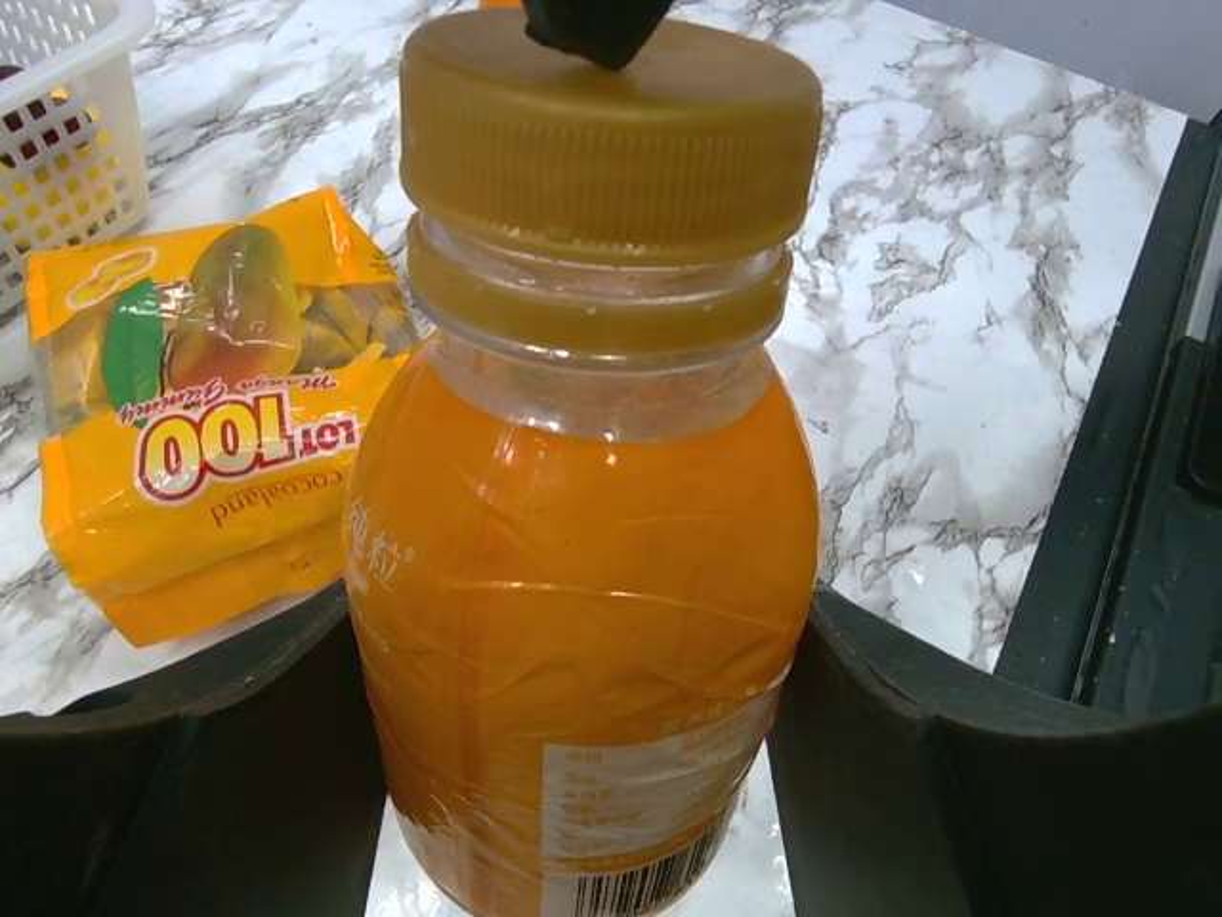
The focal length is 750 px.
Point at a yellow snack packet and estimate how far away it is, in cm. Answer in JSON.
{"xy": [218, 362], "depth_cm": 25.7}
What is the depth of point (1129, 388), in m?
0.390
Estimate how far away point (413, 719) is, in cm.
9.0
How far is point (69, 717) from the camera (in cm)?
6.9
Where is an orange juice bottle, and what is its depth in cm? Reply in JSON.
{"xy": [583, 516], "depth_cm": 7.4}
